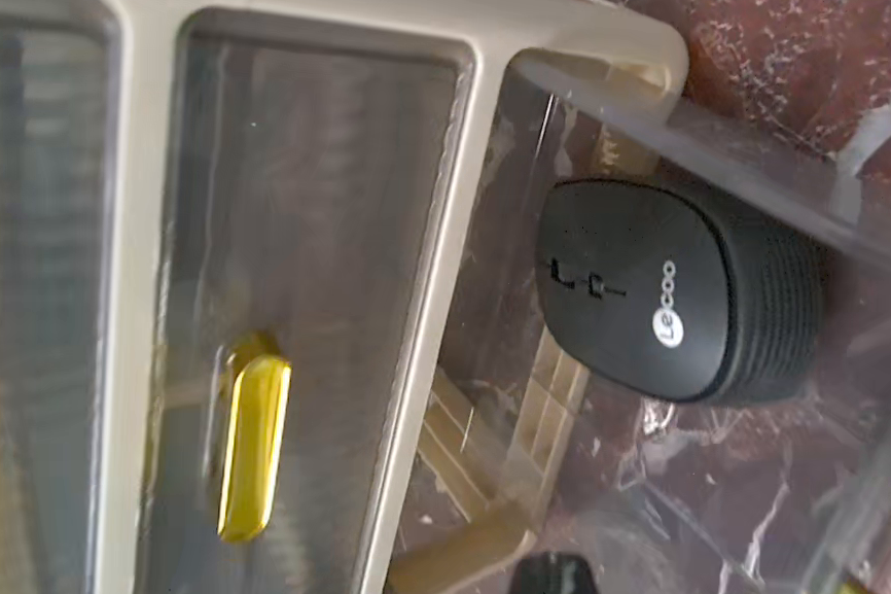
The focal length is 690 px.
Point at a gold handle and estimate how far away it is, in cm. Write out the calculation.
Location: (257, 374)
Edge pixels: (253, 538), (257, 334)
Apparent span = sqrt((257 - 253)^2 + (538 - 334)^2) = 204 px
Real span ≈ 4.9 cm
Distance from the camera = focal length * real span / apparent span = 690 * 4.9 / 204 = 16.6 cm
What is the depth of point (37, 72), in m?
0.114
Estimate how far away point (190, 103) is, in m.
0.131
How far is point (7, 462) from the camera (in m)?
0.134
